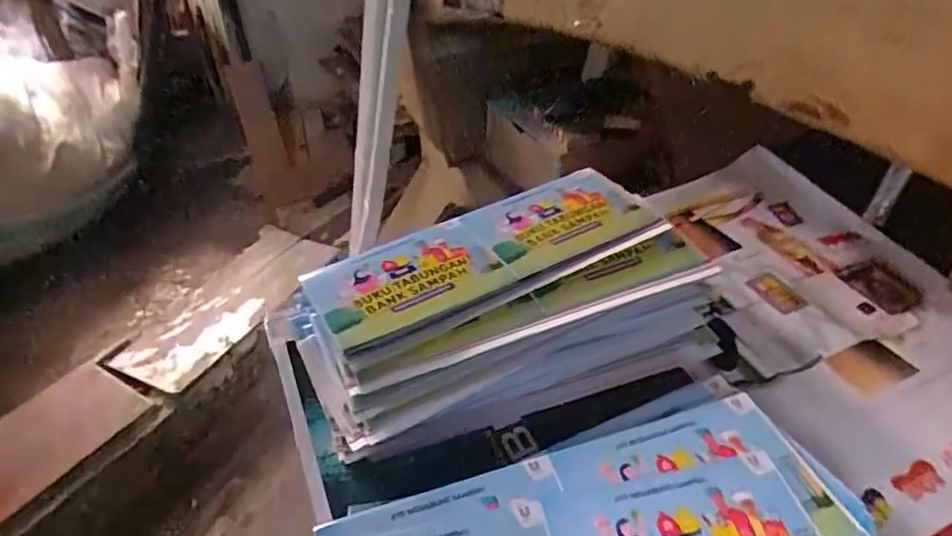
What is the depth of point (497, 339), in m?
0.458
